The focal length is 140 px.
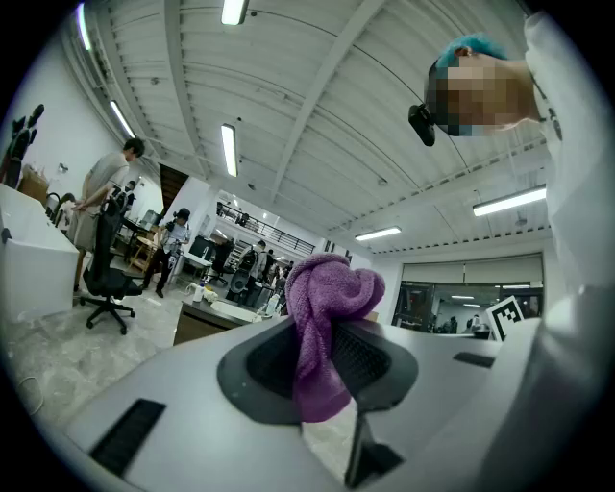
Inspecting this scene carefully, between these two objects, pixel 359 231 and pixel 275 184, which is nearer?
pixel 275 184

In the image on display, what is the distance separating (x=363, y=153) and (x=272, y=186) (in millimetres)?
2037

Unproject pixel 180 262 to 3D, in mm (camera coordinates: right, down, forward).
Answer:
(-2970, 373, 2616)

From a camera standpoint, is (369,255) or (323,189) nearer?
(323,189)

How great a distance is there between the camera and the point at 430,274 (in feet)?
10.387

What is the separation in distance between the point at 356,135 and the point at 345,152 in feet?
1.012

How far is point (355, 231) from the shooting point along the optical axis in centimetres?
359.4

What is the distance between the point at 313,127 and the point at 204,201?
314.5 cm

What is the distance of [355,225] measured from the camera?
10.940ft

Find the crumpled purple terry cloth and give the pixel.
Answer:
(332,298)

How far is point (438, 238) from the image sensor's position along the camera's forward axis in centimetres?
262.6

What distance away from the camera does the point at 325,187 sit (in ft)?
8.369

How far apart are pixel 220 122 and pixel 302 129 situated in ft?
4.787

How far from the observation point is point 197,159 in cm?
239.8

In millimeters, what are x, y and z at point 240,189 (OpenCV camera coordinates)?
(-1848, -1480, 3431)

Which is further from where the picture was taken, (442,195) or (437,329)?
(437,329)

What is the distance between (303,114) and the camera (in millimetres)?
1193

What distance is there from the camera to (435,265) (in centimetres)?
307.8
